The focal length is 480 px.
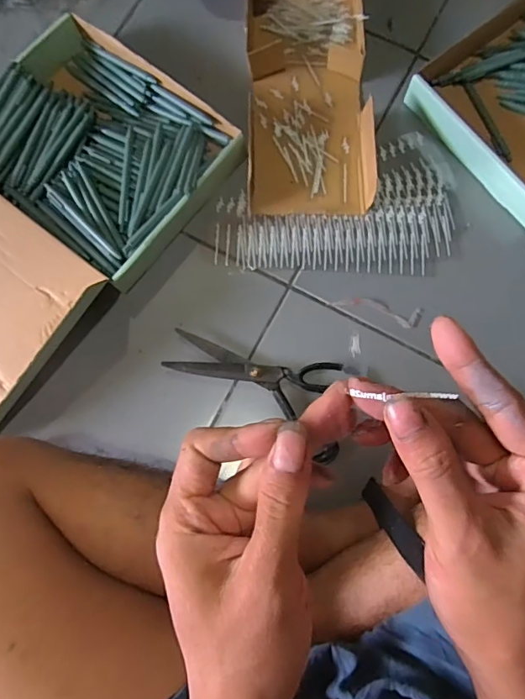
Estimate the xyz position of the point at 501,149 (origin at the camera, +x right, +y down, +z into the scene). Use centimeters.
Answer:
(33.3, -27.8, 65.2)

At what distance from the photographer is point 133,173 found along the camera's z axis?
0.619m

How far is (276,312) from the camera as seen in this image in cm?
61.6

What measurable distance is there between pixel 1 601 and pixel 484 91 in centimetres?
82.3

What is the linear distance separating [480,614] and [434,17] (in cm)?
79.3

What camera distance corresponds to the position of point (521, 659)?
192 mm

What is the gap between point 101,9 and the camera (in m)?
0.704

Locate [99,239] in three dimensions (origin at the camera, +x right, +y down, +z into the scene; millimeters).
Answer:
(-199, -136, 590)

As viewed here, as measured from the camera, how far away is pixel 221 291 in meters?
0.623

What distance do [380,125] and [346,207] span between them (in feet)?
0.453

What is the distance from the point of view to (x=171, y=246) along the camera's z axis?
631 millimetres

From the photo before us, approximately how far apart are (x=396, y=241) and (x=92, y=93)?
466mm

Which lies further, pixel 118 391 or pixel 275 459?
pixel 118 391

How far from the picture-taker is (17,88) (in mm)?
615

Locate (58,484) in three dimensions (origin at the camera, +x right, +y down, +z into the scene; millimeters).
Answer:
(-171, 113, 409)

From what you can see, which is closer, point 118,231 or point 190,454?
point 190,454

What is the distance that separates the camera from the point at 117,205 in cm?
61.3

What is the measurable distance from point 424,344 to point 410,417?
421 mm

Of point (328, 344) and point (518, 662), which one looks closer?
point (518, 662)

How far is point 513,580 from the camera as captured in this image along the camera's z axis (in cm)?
18.6

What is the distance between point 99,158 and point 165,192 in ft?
0.333

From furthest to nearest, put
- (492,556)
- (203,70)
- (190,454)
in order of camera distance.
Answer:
(203,70) > (190,454) > (492,556)

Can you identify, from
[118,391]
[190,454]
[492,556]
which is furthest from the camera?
[118,391]
